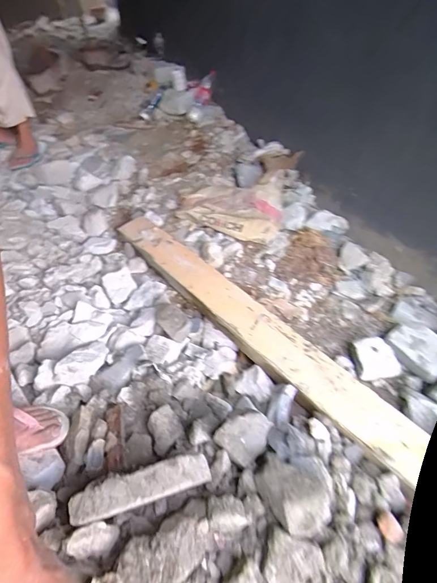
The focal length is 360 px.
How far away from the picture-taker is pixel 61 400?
32.03 inches

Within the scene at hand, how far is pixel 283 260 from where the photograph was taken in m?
1.27

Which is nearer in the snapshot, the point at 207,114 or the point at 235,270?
the point at 235,270

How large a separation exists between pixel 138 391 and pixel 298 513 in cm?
42.6

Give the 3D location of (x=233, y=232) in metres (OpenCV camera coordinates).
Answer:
(0.055, -0.214, 1.315)

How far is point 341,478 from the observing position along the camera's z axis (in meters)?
0.65

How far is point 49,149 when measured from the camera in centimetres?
182.3

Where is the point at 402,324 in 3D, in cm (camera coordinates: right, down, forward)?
(50.2, 9.0, 98.4)

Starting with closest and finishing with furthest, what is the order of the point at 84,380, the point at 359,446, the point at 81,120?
the point at 359,446, the point at 84,380, the point at 81,120

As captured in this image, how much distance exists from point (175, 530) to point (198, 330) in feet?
1.71

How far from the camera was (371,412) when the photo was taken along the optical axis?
2.533 feet

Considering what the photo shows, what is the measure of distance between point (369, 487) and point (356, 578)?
0.462 feet

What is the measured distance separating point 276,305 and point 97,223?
739mm

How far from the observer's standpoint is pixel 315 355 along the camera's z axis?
0.88 m

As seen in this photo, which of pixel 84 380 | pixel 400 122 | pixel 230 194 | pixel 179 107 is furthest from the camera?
pixel 179 107

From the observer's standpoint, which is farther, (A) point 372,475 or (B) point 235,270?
(B) point 235,270

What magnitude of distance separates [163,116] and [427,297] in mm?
1705

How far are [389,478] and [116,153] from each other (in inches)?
73.92

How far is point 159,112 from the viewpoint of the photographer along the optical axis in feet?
6.87

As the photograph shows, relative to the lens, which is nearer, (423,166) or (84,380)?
(84,380)

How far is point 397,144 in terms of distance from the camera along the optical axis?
117.4 centimetres

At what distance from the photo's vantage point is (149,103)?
2147 mm

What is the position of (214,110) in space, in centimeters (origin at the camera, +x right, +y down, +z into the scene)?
(-2.1, -101.9, 203.2)
